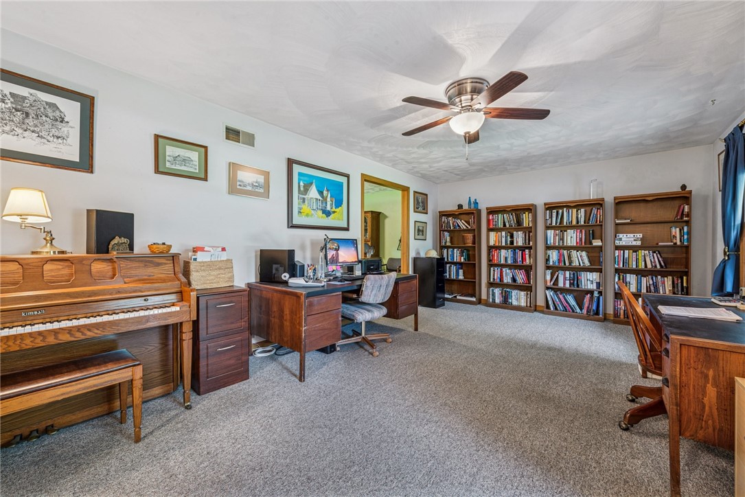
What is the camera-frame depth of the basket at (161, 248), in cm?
223.5
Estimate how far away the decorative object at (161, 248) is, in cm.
223.5
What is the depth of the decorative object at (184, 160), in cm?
247.6
